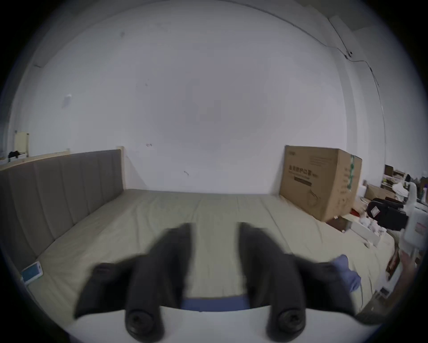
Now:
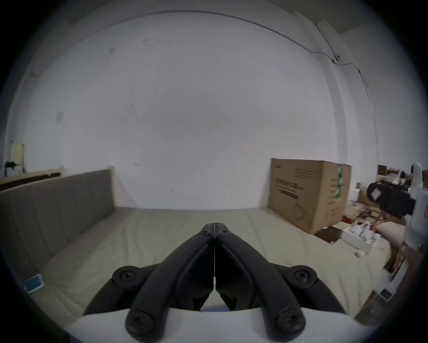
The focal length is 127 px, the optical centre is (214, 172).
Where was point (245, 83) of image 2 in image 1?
[261, 69]
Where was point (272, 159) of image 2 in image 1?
[286, 146]
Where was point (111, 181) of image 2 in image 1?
[121, 162]
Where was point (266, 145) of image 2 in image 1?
[281, 131]
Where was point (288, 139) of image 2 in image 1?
[302, 128]
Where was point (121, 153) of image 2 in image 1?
[133, 134]
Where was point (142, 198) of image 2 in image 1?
[153, 180]
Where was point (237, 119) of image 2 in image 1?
[253, 104]
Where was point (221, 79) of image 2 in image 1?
[237, 64]
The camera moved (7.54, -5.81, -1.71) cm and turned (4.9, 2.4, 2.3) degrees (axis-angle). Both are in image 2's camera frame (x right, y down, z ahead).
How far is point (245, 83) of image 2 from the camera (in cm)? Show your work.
In image 1: (261, 69)
Lens distortion: too large to triangulate
Depth by eye ≈ 105.8 cm
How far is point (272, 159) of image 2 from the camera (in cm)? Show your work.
In image 1: (286, 146)
Lens distortion: too large to triangulate
Depth by eye ≈ 118.1 cm
